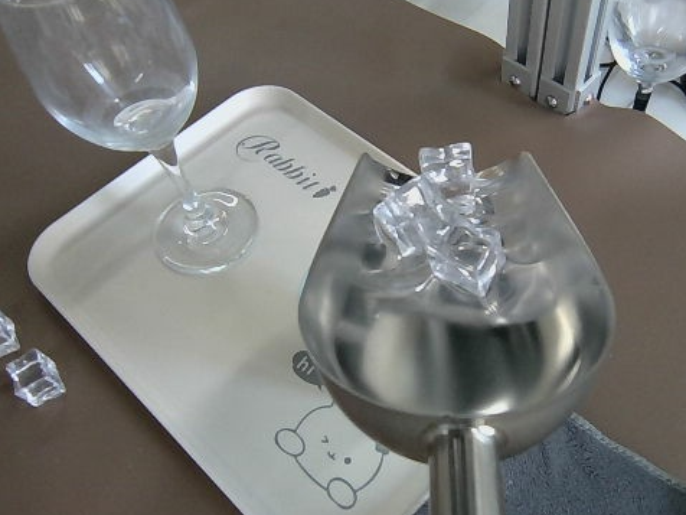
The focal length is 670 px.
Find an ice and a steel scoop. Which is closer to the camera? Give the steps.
Ice: at (33, 372), depth ~ 38.8 cm
Steel scoop: at (460, 380), depth ~ 15.8 cm
Depths: 15.8 < 38.8
Closer: steel scoop
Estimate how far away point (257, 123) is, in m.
0.494
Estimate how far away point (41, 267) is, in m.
0.430
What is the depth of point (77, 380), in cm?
39.5
